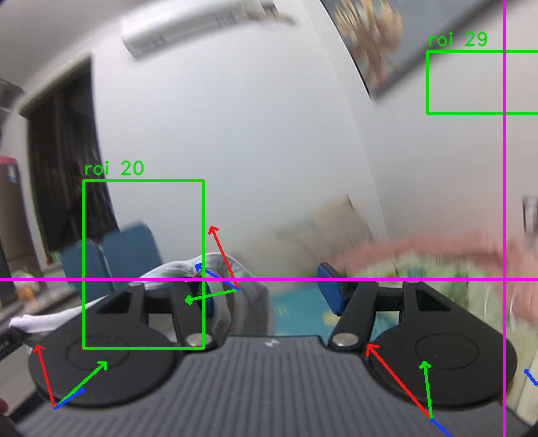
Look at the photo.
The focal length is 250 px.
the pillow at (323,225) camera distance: 1.23 m
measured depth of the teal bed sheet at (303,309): 0.88 m
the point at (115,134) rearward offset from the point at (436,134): 0.54 m
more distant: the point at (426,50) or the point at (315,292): The point at (315,292)
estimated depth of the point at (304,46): 1.34 m
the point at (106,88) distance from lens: 1.27 m
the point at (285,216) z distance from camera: 1.36 m
